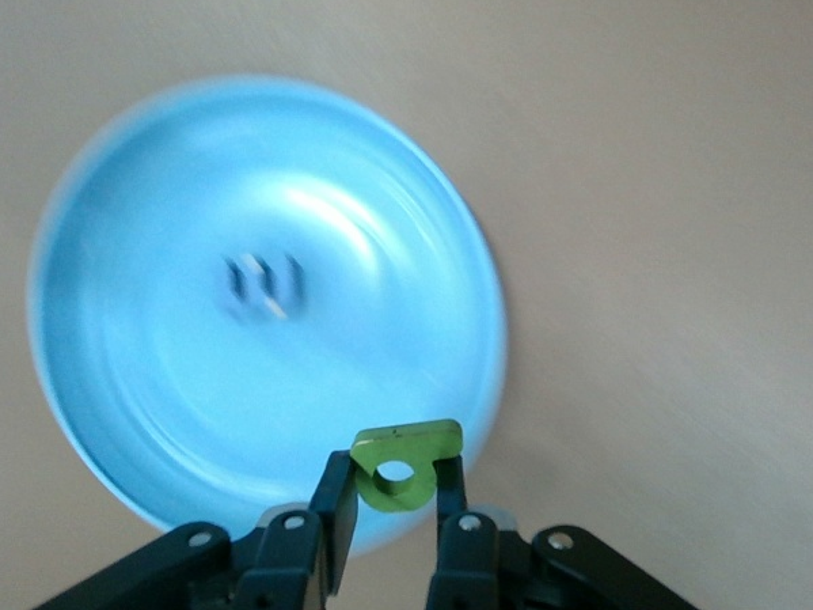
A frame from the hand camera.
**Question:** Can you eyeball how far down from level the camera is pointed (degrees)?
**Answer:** Approx. 80°

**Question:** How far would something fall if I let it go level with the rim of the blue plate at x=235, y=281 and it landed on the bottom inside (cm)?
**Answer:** Approx. 1.9cm

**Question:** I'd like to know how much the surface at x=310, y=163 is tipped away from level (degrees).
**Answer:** Approx. 16°

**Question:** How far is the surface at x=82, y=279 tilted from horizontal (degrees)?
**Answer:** Approx. 37°

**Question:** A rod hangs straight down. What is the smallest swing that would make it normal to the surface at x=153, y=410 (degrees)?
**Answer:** Approx. 17°

